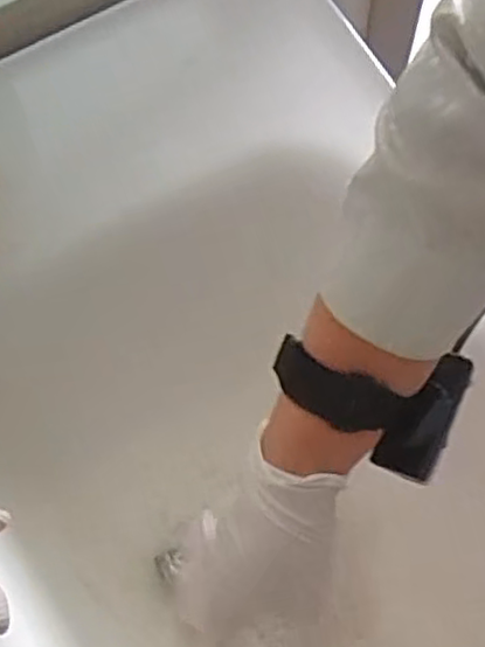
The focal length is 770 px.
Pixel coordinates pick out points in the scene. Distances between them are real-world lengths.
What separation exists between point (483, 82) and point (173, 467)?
0.350 meters

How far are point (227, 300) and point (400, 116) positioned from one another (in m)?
0.238

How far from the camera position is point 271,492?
1.205 feet

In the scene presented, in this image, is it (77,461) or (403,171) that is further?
(77,461)

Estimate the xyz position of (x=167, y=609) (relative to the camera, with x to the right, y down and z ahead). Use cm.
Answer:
(-5.3, 20.2, 53.1)

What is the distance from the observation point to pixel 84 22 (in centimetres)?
55.8

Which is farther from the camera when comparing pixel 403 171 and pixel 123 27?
pixel 123 27

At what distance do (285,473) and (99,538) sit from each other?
22.7cm

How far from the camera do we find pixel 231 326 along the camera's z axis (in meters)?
0.547

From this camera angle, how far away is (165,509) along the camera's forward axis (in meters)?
0.549

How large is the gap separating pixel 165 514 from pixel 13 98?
30.0 centimetres

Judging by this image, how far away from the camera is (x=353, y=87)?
53.0 centimetres

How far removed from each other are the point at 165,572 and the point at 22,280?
0.221 metres

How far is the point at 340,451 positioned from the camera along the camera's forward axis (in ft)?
1.178

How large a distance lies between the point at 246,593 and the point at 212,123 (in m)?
0.308

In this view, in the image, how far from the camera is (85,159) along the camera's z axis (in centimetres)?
52.4

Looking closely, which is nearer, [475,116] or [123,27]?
[475,116]

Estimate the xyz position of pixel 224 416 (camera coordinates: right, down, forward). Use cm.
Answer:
(-1.3, 6.8, 55.8)

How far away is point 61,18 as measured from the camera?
0.572 m

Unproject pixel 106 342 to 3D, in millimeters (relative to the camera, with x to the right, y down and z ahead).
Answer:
(-92, 14, 531)

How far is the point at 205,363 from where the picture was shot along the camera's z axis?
551 mm
